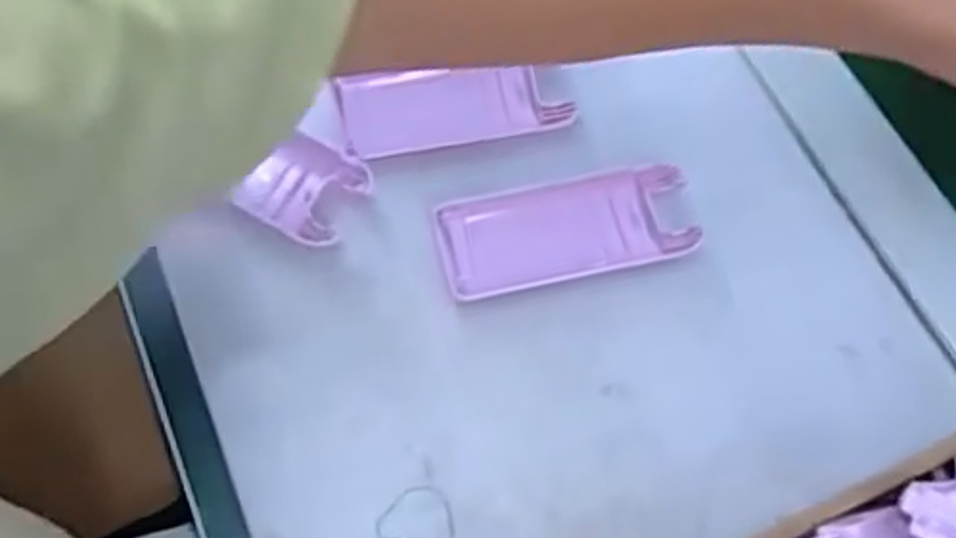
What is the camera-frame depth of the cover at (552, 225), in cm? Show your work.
Edges: (442, 260), (690, 207)
Physical size across the view ~ 10.4 cm
Size in pixels = sqrt((690 - 442)**2 + (260 - 207)**2) = 254 px
Focal length ~ 1070 px
Distance = focal length * physical size / size in pixels = 1070 * 10.4 / 254 = 43.8 cm
